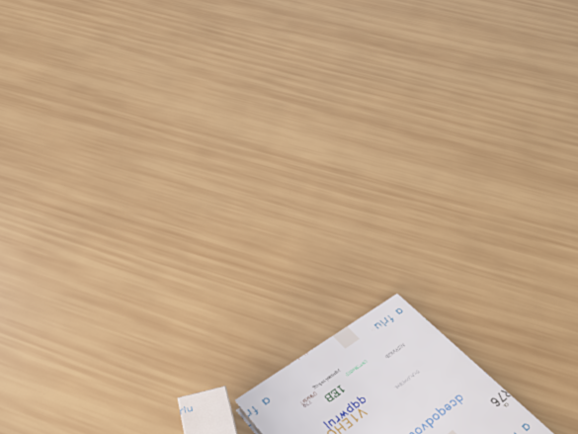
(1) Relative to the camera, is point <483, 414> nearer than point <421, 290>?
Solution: yes
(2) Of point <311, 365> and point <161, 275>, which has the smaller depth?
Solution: point <311, 365>
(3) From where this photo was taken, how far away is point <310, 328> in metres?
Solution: about 0.511 m
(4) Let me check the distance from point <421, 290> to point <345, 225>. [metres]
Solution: about 0.088 m
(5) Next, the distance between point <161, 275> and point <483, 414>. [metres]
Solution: about 0.257 m
